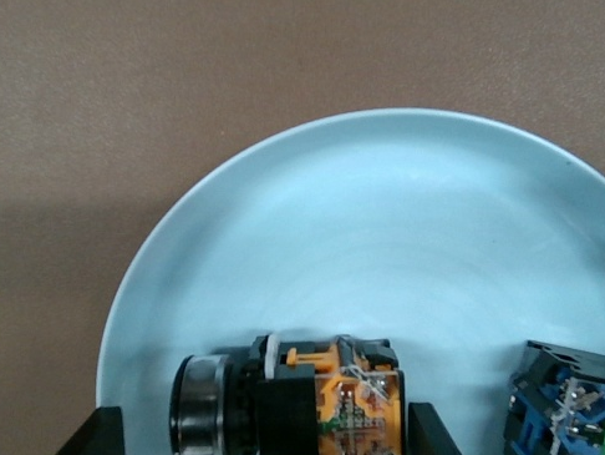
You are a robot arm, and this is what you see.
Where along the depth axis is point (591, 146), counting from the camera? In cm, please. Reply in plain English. The z-distance from the camera to point (591, 146) is 15.4 centimeters.
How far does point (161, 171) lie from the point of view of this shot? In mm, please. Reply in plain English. The camera sees point (161, 171) at a depth of 160 millimeters.
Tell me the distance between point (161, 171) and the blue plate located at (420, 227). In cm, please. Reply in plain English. The direct distance between point (161, 171) and the blue plate located at (420, 227) works out to 8.7 centimeters.
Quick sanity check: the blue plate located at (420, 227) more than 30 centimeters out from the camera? no
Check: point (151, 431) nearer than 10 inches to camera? yes
